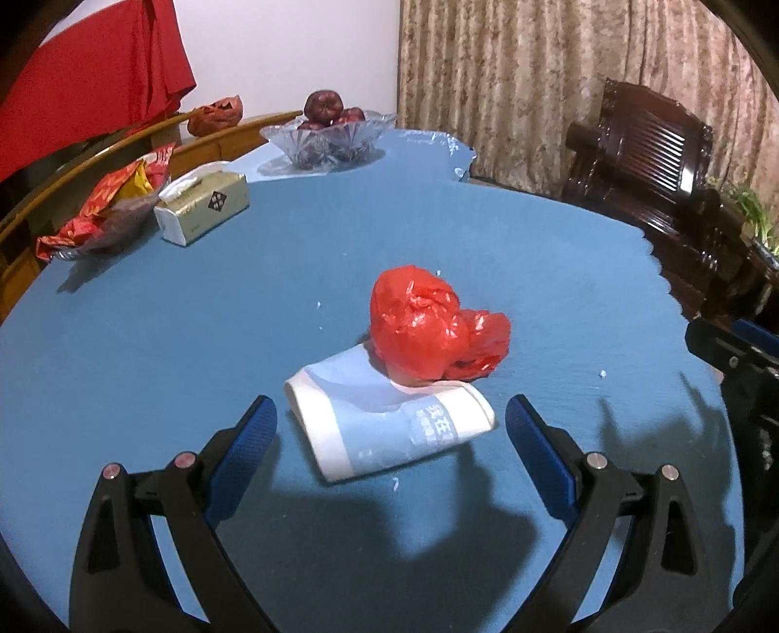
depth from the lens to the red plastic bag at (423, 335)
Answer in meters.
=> 0.135 meters
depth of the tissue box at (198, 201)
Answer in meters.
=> 0.292 meters
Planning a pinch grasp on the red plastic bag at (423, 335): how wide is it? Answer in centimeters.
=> 5.0 centimeters
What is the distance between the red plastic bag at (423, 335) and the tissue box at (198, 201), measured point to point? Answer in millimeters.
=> 334 millimeters
